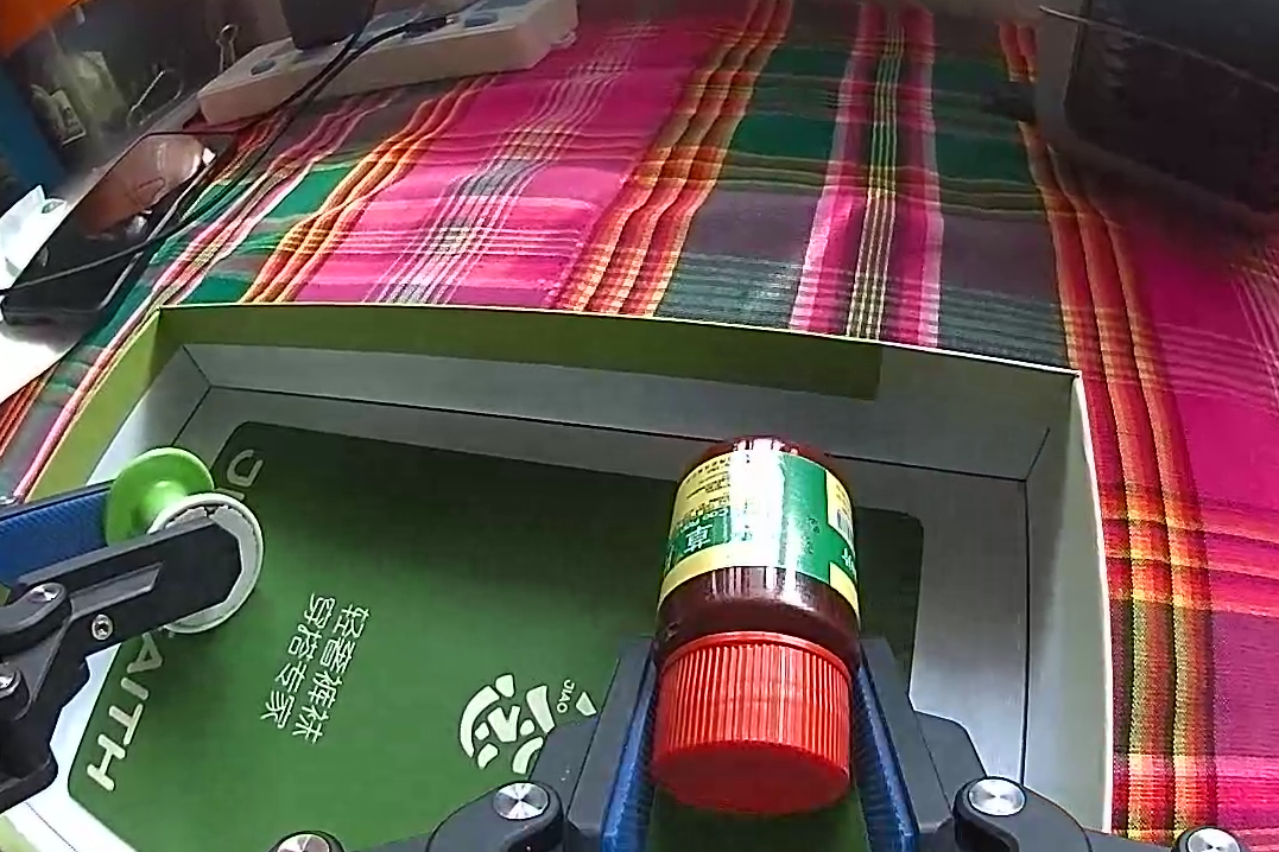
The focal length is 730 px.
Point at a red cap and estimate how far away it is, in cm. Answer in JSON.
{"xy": [749, 707], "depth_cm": 9.2}
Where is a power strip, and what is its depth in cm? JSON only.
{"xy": [505, 32], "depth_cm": 29.9}
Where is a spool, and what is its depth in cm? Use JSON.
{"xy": [162, 488], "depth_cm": 13.1}
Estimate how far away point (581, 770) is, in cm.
8.6
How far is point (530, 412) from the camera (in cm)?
16.2
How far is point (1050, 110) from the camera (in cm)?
22.7
